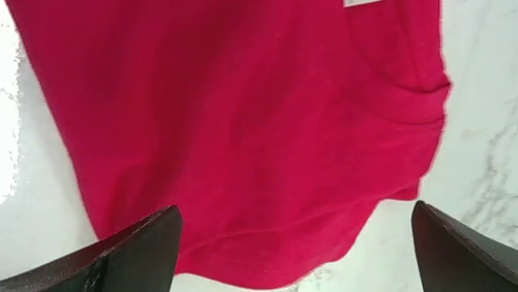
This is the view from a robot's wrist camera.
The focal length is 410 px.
**teleop check: sideways distance from claw to the crimson cloth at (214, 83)?**
Left: 0.041 meters.

**how far ahead along the gripper direction is the crimson cloth**
0.082 meters.

